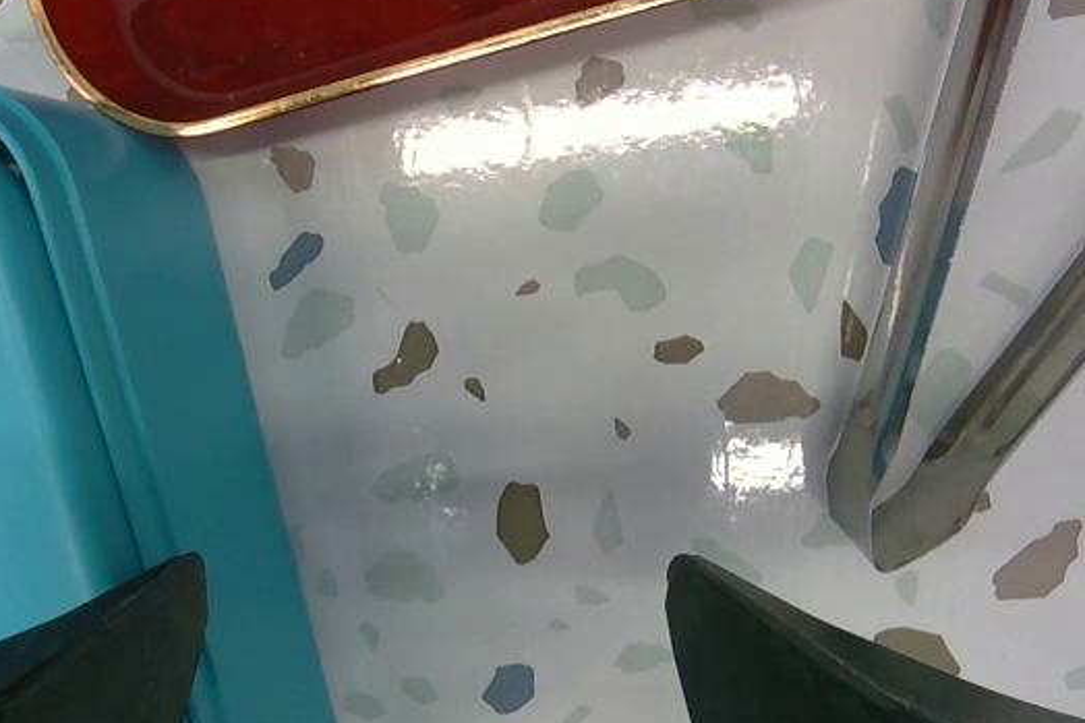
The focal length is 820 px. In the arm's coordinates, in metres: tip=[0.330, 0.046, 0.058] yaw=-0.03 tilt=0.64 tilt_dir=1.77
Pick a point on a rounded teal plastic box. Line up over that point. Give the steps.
Rounded teal plastic box: pixel (11, 413)
Spot straight below the gripper: (467, 502)
Gap right in the picture: about -0.064 m
Gap up in the picture: about 0.032 m
Picture right, in the arm's axes = (cos(yaw), sin(yaw)) = (cos(-0.03), sin(-0.03)) = (1.000, -0.030)
Picture up, in the arm's axes = (-sin(yaw), cos(yaw)) = (0.030, 1.000)
Move = gap right * picture right + gap up * picture up = -0.064 * (1.000, -0.030) + 0.032 * (0.030, 1.000) = (-0.063, 0.034) m
Goal = tip + move = (0.330, 0.046) + (-0.063, 0.034) = (0.267, 0.080) m
Distance to move = sqrt((-0.063)^2 + 0.034^2) = 0.072 m
Lined up before the move (within 0.02 m)? 0.072 >= 0.02, so no
